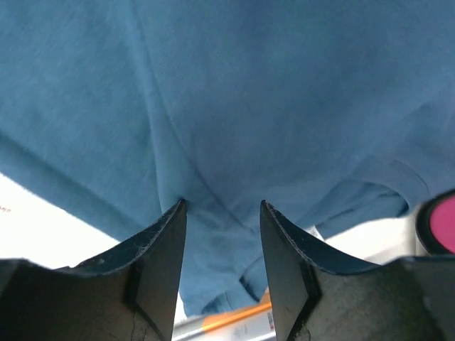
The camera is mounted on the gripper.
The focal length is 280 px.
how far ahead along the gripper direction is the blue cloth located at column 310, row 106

About 1.4 in, forward only.

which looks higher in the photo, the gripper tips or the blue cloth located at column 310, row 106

In the photo, the blue cloth located at column 310, row 106 appears higher than the gripper tips.

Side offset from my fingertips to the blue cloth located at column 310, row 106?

1.8 in right, more or less.

